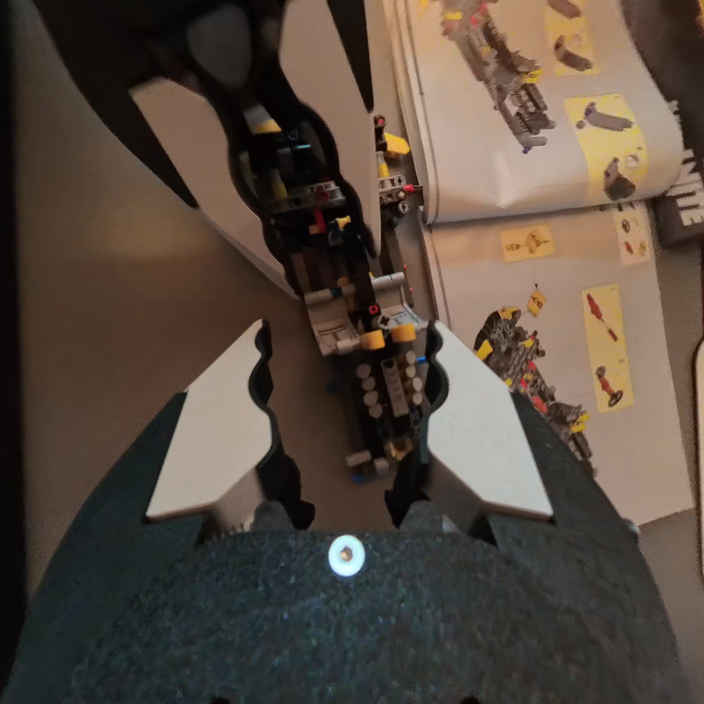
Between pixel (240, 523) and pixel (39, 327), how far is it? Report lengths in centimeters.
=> 19.7 cm
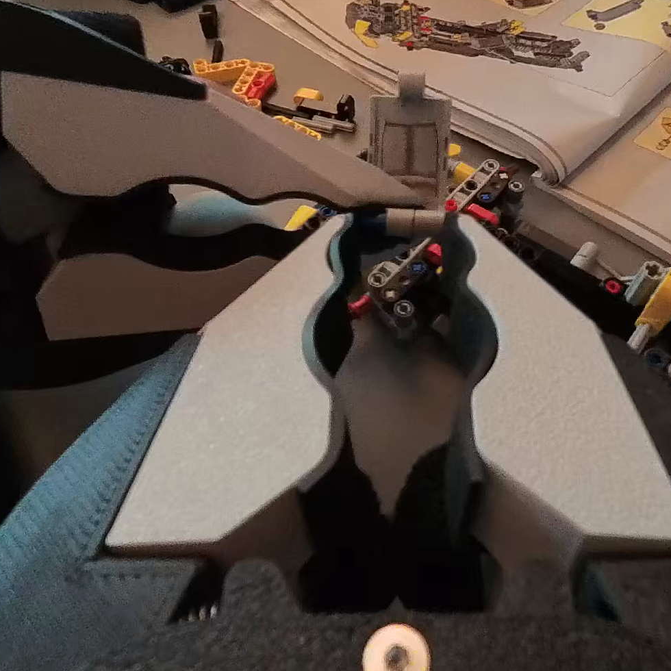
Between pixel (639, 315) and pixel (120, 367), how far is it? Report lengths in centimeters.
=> 15.3 cm
